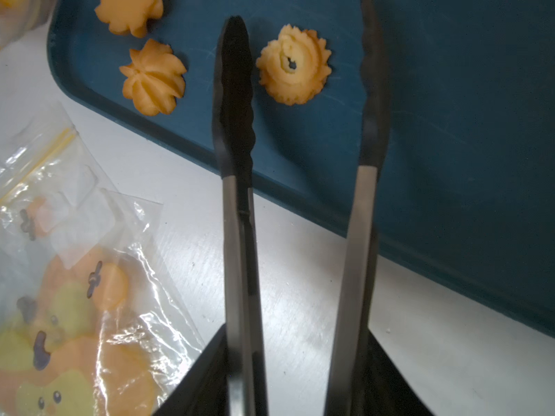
Operator: Would the gripper still be short of the blue tray seen at (x=497, y=201) after advancing 8.6 cm in the direction it points? Answer yes or no.
Robot: No.
Operator: Depth reading at the pale swirled cookie seen at (x=291, y=62), in centimeters? Number only.
Robot: 13.6
Operator: Could you work out how far sideways the hand has to go to line up with the blue tray seen at (x=497, y=201), in centimeters?
Robot: right 11.4
Operator: Gripper needs to face the pale swirled cookie seen at (x=291, y=62). What's the shift across and up/down, in centimeters?
Robot: right 0.1, then up 9.6
Operator: Measure how far the blue tray seen at (x=497, y=201) sits above or below the gripper's centerline in the wrist view. Answer in centimeters.
Robot: up 3.2
